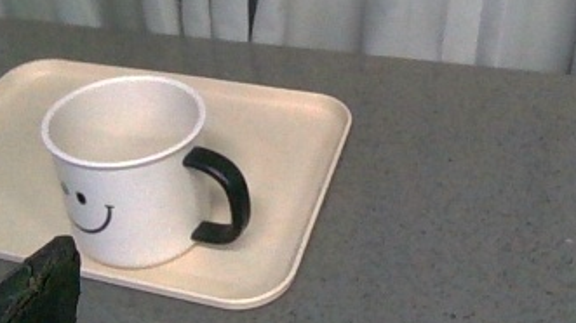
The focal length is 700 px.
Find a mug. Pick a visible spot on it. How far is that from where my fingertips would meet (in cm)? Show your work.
Where the fingertips would meet: at (364, 261), depth ≈ 10.0 cm
Mug: at (122, 132), depth ≈ 46.8 cm
Forward = object depth - fingertip depth = 46.8 - 10.0 = 36.8 cm
Right of the fingertips ≈ -13.4 cm
Down from the fingertips ≈ -0.4 cm
Straight-line distance = sqrt(forward^2 + right^2 + down^2) = sqrt(36.8^2 + (-13.4)^2 + (-0.4)^2) = 39.2 cm
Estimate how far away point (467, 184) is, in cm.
49.4
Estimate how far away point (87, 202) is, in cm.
40.3
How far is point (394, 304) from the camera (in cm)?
40.1
